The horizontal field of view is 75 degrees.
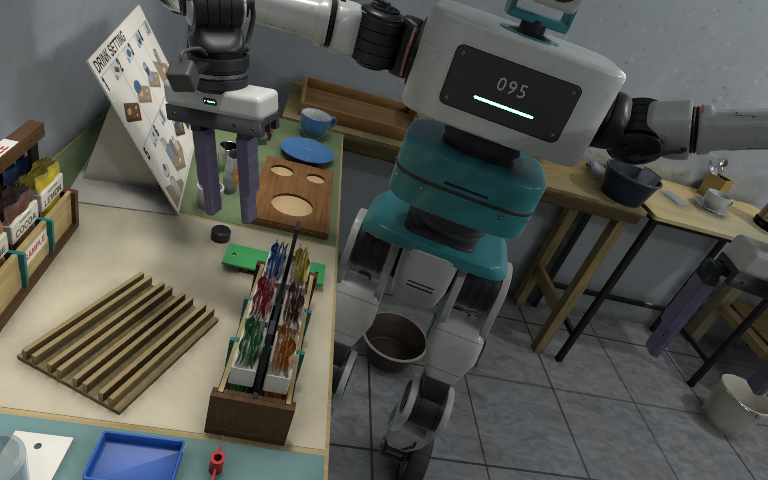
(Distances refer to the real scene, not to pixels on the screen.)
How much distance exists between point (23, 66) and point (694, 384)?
2771mm

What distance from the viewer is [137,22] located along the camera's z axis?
3.478 ft

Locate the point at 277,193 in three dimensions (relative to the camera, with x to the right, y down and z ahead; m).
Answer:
(-0.236, -0.103, 1.106)

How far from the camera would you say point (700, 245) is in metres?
2.450

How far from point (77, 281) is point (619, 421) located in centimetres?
203.9

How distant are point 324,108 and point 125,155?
2.487 feet

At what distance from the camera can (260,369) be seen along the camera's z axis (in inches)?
22.81

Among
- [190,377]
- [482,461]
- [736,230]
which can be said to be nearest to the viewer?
[190,377]

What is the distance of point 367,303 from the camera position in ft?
3.776

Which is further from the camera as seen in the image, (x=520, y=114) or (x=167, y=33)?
(x=167, y=33)

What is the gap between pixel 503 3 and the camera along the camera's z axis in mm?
1797

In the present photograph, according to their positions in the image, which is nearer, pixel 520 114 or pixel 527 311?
pixel 520 114

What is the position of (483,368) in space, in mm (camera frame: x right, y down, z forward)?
(411, 531, 2064)

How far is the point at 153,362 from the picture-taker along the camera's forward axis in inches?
25.66

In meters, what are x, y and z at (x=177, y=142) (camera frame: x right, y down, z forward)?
(-0.447, -0.211, 1.081)

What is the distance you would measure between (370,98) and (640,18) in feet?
3.413

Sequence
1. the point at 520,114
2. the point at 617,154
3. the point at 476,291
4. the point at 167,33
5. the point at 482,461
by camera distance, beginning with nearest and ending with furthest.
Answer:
the point at 520,114
the point at 617,154
the point at 476,291
the point at 167,33
the point at 482,461

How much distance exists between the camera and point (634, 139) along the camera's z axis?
826 millimetres

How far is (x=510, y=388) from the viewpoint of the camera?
201.5 centimetres

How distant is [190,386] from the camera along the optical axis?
0.667 meters

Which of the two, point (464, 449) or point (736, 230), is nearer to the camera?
point (464, 449)

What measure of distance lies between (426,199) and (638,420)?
5.697 ft

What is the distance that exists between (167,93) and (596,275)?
2368mm
